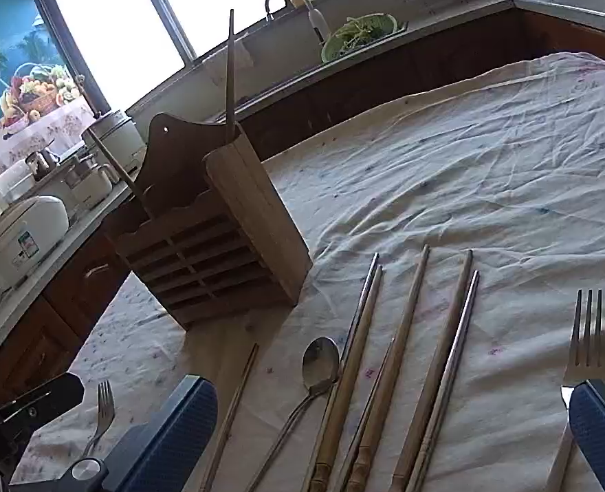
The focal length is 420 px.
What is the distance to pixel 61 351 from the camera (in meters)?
1.06

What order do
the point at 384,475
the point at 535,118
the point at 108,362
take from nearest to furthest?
the point at 384,475, the point at 535,118, the point at 108,362

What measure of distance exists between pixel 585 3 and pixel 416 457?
82.7cm

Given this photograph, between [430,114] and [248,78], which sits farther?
[248,78]

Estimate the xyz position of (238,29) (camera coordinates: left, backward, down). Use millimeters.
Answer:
(370, -1960, -1091)

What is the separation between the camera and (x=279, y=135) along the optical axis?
1435 mm

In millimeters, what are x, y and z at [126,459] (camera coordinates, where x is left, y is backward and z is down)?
(40, -78, 44)

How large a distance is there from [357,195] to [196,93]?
1.79 meters

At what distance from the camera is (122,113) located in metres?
1.84

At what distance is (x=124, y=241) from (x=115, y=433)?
6.87 inches

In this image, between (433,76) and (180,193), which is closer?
(180,193)

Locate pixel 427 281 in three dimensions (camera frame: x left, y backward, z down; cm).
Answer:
(-8.6, -28.4, 2.5)

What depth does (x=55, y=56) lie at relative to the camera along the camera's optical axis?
204.3cm

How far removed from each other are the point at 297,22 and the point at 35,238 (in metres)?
1.35

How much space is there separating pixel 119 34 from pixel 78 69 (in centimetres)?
35.5

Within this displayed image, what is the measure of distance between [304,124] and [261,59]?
25.38 inches

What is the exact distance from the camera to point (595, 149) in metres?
0.29

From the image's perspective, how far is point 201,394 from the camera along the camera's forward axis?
10.7 centimetres

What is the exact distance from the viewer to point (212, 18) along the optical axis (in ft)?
6.44

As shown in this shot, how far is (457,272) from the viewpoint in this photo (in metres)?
0.27

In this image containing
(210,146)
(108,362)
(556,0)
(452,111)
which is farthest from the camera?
(556,0)

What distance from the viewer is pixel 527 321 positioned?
8.17 inches

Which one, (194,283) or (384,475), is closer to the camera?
(384,475)
